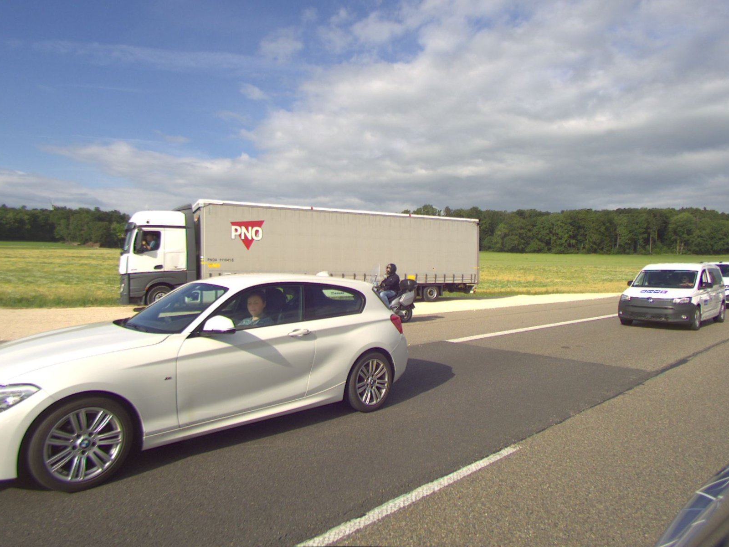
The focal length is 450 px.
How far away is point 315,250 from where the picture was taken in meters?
19.1

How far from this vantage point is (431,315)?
15008 mm

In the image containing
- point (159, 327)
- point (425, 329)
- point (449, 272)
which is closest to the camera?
point (159, 327)

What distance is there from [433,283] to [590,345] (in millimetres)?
12597

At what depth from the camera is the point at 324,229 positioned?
1926cm

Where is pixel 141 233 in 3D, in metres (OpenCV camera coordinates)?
(-7.93, -1.36, 15.74)

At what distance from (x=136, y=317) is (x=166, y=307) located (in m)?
0.35

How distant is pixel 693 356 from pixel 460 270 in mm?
14600

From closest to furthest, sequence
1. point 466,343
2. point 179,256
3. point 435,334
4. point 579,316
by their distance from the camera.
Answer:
1. point 466,343
2. point 435,334
3. point 579,316
4. point 179,256

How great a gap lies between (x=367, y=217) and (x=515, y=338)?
11.3 metres

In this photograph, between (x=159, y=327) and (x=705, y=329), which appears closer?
(x=159, y=327)

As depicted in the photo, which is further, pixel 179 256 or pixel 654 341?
pixel 179 256

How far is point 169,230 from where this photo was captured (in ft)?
53.9

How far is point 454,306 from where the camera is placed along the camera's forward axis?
19526 mm

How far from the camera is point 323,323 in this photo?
440 centimetres

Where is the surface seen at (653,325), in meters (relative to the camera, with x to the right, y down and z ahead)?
(7.80, 1.36, 12.58)

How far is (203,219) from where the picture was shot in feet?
55.7

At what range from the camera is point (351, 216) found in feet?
65.2

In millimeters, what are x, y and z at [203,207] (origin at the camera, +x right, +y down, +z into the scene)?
(-6110, -2401, 16923)

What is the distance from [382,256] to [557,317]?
8.31 metres

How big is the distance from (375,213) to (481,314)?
7.22 m

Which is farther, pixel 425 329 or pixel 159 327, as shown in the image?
pixel 425 329

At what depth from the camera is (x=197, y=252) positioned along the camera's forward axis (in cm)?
1689
